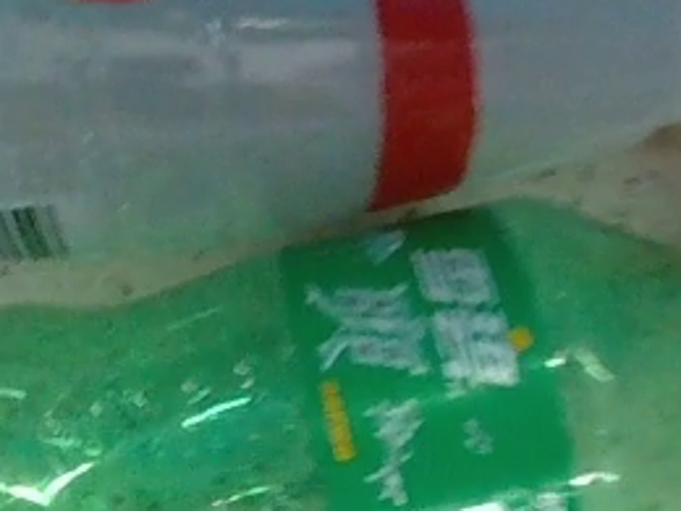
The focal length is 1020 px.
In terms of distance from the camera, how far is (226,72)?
134mm

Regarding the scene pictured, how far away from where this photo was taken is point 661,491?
0.461ft

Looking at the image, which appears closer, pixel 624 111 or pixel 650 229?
pixel 624 111

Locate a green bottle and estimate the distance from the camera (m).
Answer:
(352,465), 0.132 m

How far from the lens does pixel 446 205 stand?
0.175 meters

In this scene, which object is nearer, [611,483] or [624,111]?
[611,483]

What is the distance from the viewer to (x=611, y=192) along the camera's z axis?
18.5cm

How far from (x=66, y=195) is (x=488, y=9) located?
62 millimetres

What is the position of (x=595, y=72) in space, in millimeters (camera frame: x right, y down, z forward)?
(38, -27, 151)

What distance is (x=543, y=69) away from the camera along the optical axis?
0.484 ft

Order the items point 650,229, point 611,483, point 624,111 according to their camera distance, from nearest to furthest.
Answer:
point 611,483, point 624,111, point 650,229

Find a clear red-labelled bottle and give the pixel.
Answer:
(221, 45)

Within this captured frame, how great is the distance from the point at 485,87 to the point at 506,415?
46 millimetres

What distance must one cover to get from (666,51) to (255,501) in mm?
90

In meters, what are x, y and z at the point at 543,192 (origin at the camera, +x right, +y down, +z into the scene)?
(0.037, -0.011, 0.185)

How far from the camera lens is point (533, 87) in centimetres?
14.8

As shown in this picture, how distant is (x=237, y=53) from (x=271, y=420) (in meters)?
0.047

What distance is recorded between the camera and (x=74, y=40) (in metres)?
0.130

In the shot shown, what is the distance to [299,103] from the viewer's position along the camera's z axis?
13.8 centimetres
